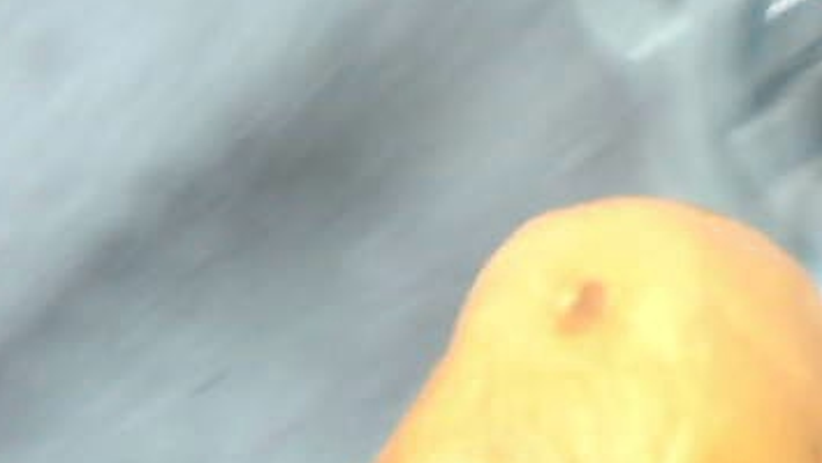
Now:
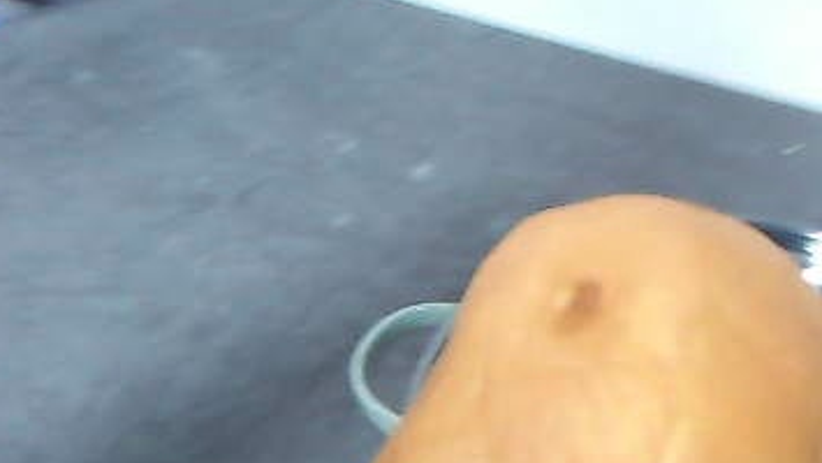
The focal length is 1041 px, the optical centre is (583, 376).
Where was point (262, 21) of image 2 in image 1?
out of view
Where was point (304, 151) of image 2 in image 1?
out of view
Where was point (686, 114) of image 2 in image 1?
out of view
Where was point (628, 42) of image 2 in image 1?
out of view
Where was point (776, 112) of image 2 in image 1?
out of view
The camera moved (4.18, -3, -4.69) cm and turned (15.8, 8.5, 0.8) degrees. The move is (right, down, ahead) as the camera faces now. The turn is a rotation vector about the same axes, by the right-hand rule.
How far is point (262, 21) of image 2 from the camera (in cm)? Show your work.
Match in image 1: out of view, so can't triangulate
Estimated depth ≈ 86.3 cm
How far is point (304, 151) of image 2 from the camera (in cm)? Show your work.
Match in image 1: out of view, so can't triangulate
Estimated depth ≈ 73.7 cm
